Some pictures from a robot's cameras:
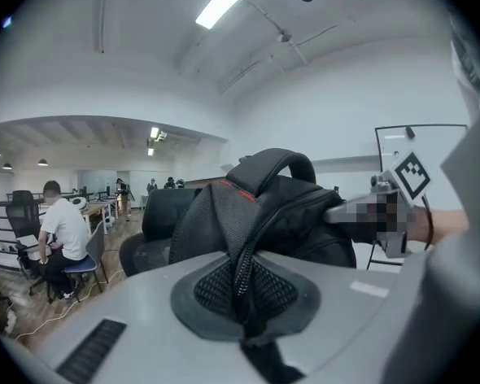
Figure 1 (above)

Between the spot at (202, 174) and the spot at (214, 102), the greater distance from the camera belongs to the spot at (202, 174).
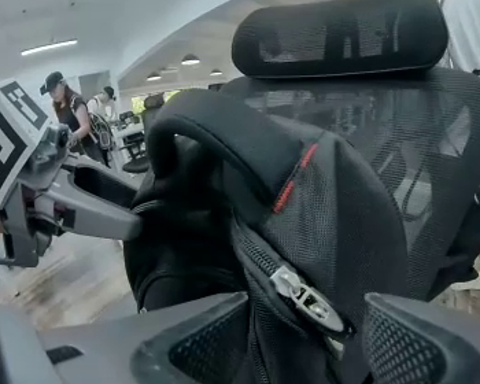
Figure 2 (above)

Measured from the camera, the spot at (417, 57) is 0.18 metres away.
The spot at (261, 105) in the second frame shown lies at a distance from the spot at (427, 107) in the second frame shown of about 0.30 metres.
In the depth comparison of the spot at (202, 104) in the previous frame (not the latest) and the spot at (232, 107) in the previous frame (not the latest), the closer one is the spot at (202, 104) in the previous frame (not the latest).
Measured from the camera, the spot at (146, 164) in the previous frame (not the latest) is 4.87 metres away.
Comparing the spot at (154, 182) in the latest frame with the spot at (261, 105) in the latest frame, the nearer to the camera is the spot at (154, 182) in the latest frame.
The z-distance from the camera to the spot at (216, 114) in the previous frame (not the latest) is 2.16 metres.
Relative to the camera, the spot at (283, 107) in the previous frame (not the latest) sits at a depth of 1.67 metres.
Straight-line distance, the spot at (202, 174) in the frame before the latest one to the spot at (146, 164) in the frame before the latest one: 3.61 metres.
